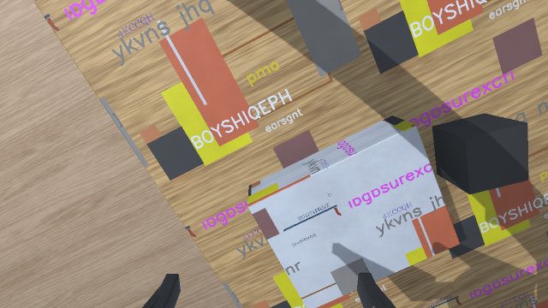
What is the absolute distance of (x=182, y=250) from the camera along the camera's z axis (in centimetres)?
111.4

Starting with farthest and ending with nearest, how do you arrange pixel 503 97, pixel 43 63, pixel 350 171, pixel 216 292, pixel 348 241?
pixel 216 292 → pixel 43 63 → pixel 503 97 → pixel 348 241 → pixel 350 171

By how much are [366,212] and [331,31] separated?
0.178 metres

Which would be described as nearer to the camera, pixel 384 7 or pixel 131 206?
pixel 384 7

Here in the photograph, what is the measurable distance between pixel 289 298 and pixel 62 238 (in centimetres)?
102.2

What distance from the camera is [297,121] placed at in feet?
1.075

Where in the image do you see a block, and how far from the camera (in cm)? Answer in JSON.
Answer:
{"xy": [482, 152], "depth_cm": 28.7}

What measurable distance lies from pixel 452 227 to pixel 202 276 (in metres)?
1.017

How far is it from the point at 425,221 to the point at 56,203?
1.141 m

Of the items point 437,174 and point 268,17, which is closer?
point 268,17

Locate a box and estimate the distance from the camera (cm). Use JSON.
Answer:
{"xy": [354, 211], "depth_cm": 30.1}

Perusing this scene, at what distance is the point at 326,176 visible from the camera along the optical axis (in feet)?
0.950

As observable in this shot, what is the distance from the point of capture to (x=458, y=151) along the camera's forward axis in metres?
0.298

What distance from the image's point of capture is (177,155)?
0.331 m

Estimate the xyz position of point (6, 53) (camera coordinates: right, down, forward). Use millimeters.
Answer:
(-773, -291, 908)

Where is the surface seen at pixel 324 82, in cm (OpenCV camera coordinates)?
(5.2, -7.2, 31.8)

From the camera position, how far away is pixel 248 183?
344 millimetres

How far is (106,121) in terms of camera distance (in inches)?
38.45

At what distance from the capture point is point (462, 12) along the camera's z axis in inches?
12.04
